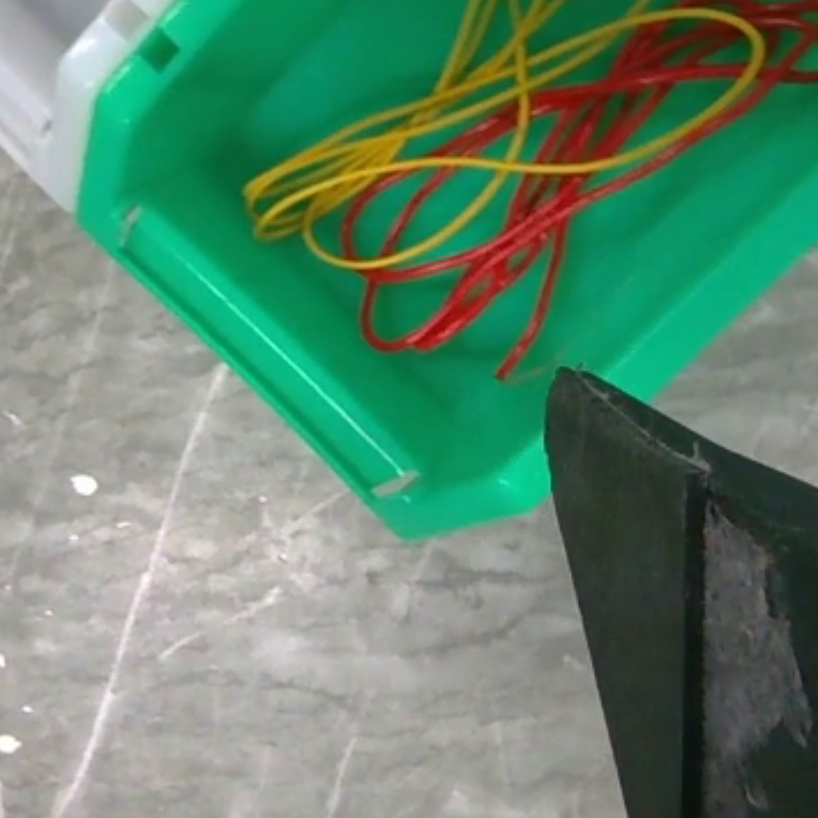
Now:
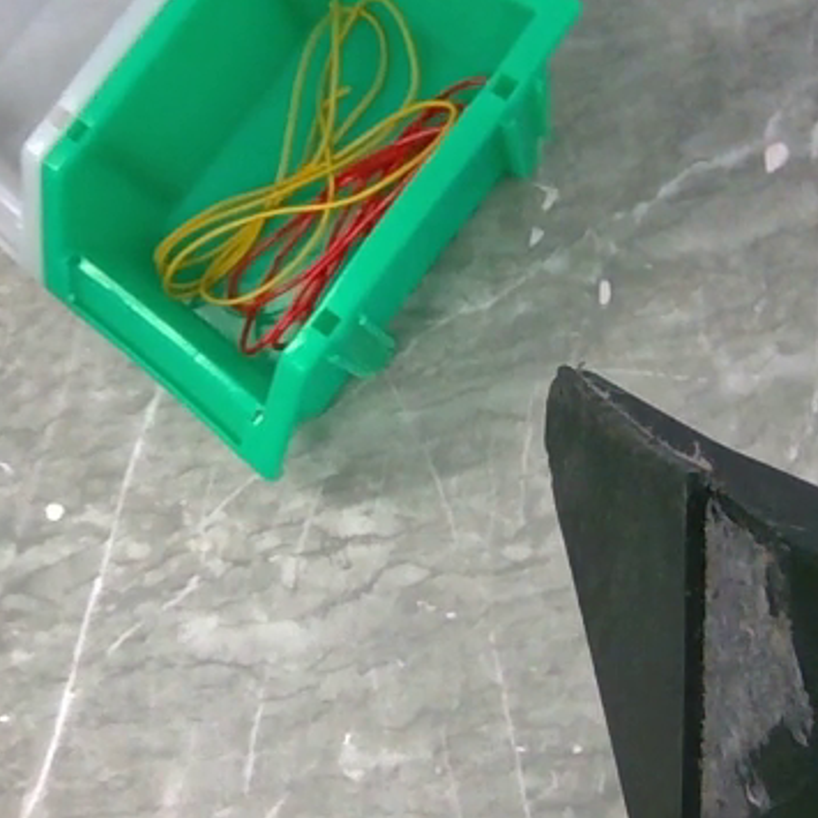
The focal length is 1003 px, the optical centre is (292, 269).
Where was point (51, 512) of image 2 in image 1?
[81, 485]
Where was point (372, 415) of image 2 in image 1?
hidden
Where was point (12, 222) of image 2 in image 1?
[27, 125]
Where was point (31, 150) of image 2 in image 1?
[76, 66]
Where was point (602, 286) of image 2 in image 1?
out of view
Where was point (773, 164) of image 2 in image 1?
out of view
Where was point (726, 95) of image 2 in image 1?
out of view
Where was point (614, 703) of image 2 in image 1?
on the gripper
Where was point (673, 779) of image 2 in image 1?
on the gripper
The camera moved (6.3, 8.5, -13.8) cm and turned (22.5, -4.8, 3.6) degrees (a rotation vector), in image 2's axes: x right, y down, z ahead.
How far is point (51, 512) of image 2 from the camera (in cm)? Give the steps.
Same point in image 1: (81, 485)
Lens distortion: small
Without the rotation = (81, 485) rotated by (-22.5, 4.8, -3.6) degrees = (167, 968)
Disparity in y = 968 - 512 = 456 px
Pixels from centre = 968 - 269 = 699 px
Depth = (focal length · move down - pixels from centre · move ahead) / disparity = (1003 · 8.5 - 699 · (-13.8)) / 456 = (8525.5 - (-9646.2)) / 456 = 18171.7 / 456 = 39.9 cm
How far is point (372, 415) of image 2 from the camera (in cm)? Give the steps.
Same point in image 1: hidden, so can't triangulate
Estimated depth ≈ 36.9 cm
